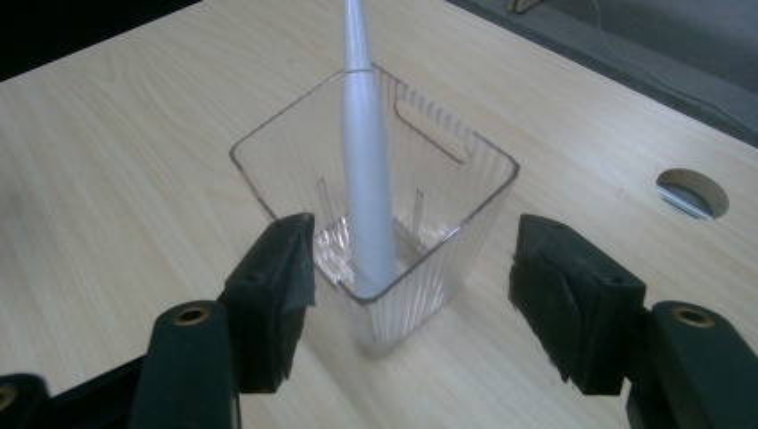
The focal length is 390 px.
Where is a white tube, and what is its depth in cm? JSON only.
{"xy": [363, 136], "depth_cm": 19.9}
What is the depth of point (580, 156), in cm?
31.9
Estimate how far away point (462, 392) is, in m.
0.22
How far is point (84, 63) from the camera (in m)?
0.41
